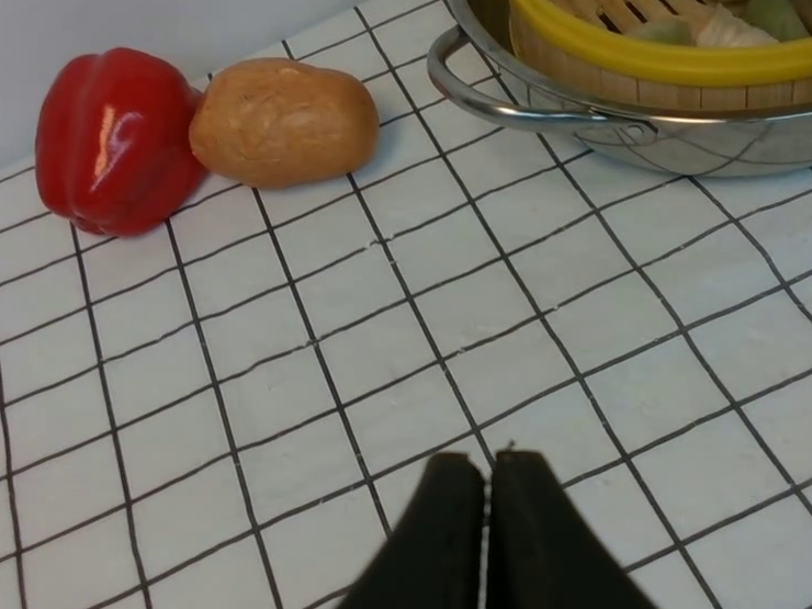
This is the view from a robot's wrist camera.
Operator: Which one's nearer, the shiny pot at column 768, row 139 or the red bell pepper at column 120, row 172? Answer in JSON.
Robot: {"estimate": "shiny pot"}
